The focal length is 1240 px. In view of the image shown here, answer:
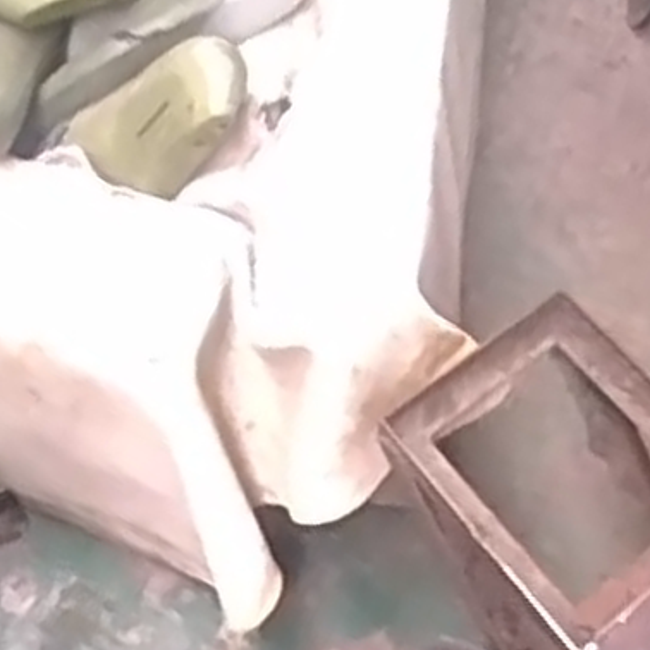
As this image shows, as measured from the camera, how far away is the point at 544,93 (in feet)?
4.759

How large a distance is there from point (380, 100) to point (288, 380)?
244 mm

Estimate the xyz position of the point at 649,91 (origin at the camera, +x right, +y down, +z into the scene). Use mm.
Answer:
(388, -278, 1450)

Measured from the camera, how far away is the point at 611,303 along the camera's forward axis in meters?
1.307

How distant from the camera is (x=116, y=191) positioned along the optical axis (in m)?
0.962

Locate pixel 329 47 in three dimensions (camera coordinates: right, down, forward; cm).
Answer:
(0.3, -23.3, 102.6)

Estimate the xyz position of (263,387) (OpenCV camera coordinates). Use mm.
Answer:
(-48, 49, 996)

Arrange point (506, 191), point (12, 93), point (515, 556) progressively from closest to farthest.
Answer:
point (515, 556) < point (12, 93) < point (506, 191)

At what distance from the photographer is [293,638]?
1113 mm

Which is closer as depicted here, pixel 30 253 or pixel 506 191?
pixel 30 253

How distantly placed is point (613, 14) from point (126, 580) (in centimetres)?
89.4

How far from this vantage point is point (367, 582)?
1.180 m

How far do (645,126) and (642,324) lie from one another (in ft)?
0.919

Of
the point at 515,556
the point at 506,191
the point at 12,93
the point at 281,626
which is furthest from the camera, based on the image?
the point at 506,191

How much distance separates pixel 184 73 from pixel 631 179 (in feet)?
2.042

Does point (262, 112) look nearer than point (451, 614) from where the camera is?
Yes

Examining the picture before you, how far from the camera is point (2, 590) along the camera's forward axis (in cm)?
118.0

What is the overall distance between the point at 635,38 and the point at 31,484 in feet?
2.883

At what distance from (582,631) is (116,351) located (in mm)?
386

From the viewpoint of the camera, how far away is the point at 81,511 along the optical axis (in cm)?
115.5

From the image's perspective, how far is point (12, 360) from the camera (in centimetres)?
95.2

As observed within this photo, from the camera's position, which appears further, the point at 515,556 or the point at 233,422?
the point at 233,422

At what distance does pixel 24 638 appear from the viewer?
45.58 inches
